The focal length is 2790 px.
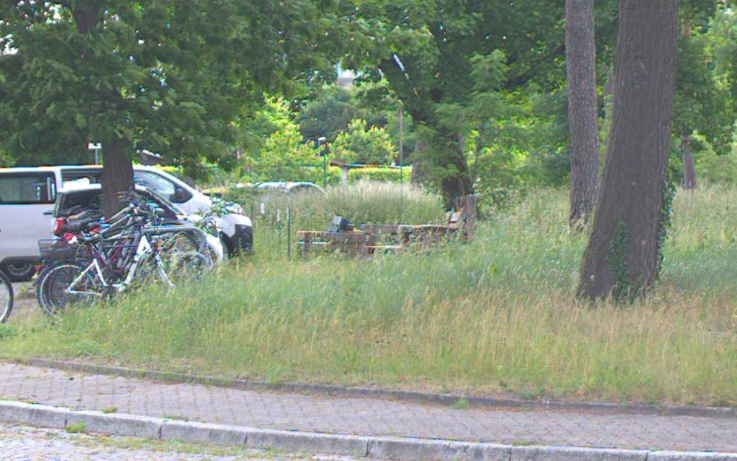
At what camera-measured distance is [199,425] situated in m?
17.4

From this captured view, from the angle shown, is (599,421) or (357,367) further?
(357,367)

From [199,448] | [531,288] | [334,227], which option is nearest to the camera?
[199,448]

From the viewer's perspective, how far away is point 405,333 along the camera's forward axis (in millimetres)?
23050

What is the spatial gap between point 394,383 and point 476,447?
2795 millimetres

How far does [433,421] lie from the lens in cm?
1733

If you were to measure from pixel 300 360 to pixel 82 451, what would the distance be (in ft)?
14.5

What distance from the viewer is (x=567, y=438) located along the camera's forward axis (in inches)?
642

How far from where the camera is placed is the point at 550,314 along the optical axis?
22507mm

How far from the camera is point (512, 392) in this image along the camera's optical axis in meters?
18.0

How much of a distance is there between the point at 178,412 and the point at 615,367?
2894 mm

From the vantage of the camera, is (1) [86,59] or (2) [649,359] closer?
(2) [649,359]

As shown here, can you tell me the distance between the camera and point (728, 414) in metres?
16.8

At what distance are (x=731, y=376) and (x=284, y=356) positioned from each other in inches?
159

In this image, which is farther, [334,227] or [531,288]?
[334,227]

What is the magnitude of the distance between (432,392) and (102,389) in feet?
9.20

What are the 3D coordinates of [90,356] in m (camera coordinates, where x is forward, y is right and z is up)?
(21.83, -2.18, -0.98)

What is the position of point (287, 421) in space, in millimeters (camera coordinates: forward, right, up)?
(17532, -509, -1193)

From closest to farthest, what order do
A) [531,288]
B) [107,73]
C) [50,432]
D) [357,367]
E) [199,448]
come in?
[199,448]
[50,432]
[357,367]
[531,288]
[107,73]

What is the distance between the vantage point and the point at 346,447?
53.7ft

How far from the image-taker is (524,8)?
2352 inches

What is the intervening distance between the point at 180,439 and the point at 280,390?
1928 mm

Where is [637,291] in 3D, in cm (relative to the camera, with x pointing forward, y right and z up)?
(2469, 237, -53)
